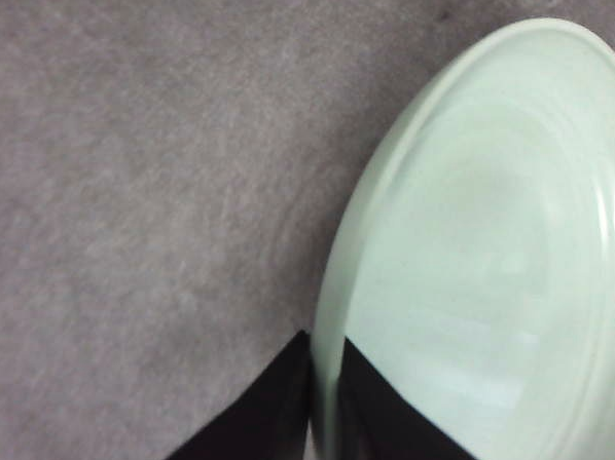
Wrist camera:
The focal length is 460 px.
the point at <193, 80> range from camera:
18.3 centimetres
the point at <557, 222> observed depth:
18.3 centimetres
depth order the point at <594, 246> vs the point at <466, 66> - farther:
the point at <594, 246>
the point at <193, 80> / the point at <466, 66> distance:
10.4 centimetres
